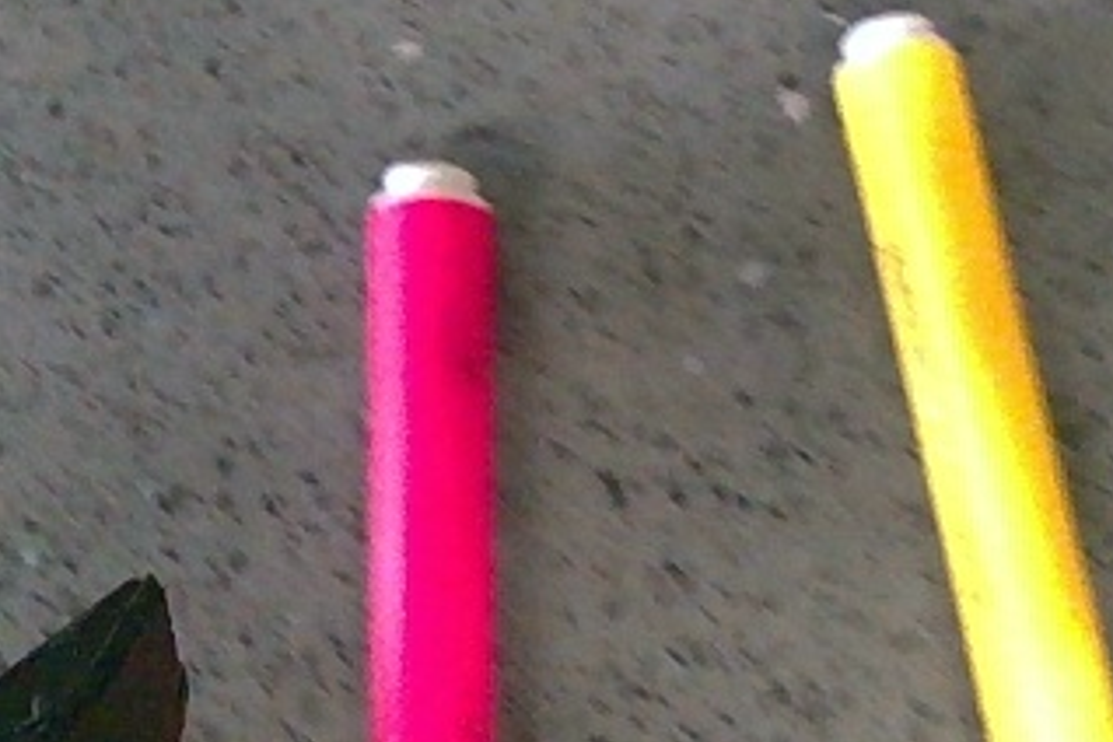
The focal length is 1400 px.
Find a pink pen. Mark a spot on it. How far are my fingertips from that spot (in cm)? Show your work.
Where the fingertips would meet: at (719, 627), depth ≈ 10.0 cm
Pink pen: at (425, 218), depth ≈ 17.8 cm
Ahead = object depth - fingertip depth = 17.8 - 10.0 = 7.8 cm
Right of the fingertips ≈ -3.1 cm
Down from the fingertips ≈ -3.5 cm
Distance = sqrt(ahead^2 + right^2 + down^2) = sqrt(7.8^2 + (-3.1)^2 + (-3.5)^2) = 9.1 cm
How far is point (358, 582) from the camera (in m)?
0.183
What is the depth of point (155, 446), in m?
0.190
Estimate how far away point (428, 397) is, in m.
0.174
